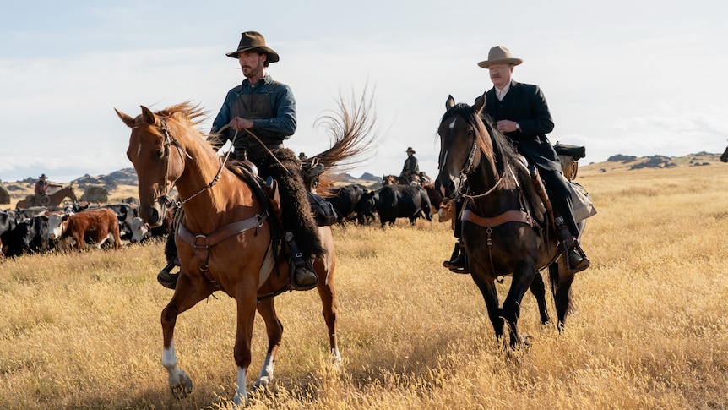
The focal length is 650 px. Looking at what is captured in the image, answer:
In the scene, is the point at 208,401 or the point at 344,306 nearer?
the point at 208,401

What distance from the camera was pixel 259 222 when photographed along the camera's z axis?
609 cm

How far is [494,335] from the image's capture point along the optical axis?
7.42m

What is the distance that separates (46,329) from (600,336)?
7.64 metres

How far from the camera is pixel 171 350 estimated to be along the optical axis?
19.7ft

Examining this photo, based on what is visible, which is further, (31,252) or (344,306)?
(31,252)

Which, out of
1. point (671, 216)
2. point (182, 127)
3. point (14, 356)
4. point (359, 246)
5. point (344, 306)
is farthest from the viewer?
point (671, 216)

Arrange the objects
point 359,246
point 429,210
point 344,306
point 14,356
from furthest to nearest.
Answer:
point 429,210 → point 359,246 → point 344,306 → point 14,356

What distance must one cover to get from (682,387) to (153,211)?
15.1 ft

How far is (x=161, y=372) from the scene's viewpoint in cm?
709

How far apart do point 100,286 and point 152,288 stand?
1.10m

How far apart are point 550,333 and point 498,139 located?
218 cm

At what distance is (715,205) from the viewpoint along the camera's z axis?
24.7m

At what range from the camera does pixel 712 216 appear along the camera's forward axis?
19609mm

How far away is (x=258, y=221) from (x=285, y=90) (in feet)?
5.47

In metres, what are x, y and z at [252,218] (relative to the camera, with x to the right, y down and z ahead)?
(-1.04, 0.13, 6.06)

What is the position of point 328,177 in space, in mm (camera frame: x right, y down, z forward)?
(-443, -344, 8023)

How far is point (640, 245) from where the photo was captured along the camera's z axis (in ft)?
45.7

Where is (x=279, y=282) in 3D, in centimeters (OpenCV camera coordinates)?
(-85, 78, 651)

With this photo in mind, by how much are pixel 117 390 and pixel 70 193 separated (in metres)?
36.0

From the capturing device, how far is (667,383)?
5625 millimetres

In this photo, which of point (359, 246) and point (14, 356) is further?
point (359, 246)

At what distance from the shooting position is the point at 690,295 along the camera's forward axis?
825 centimetres
